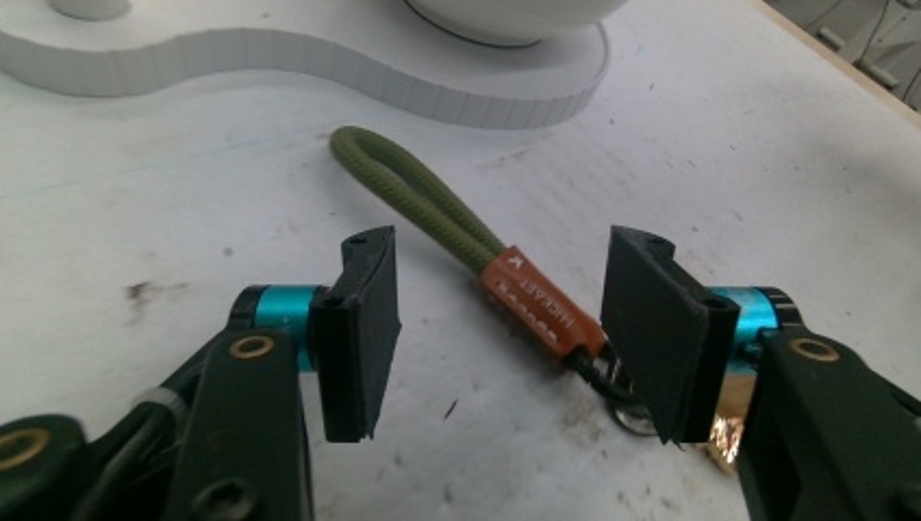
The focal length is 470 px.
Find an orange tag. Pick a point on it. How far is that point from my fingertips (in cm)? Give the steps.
Where the fingertips would meet: at (500, 291), depth ≈ 11.4 cm
Orange tag: at (522, 289), depth ≈ 13.2 cm
Ahead = object depth − fingertip depth = 13.2 − 11.4 = 1.8 cm
Right of the fingertips ≈ 0.8 cm
Down from the fingertips ≈ 0.1 cm
Total distance = √(ahead² + right² + down²) = √(1.8² + 0.8² + 0.1²) = 2.0 cm
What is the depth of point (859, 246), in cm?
22.8
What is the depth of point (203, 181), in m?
0.14
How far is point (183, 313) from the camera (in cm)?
11.4
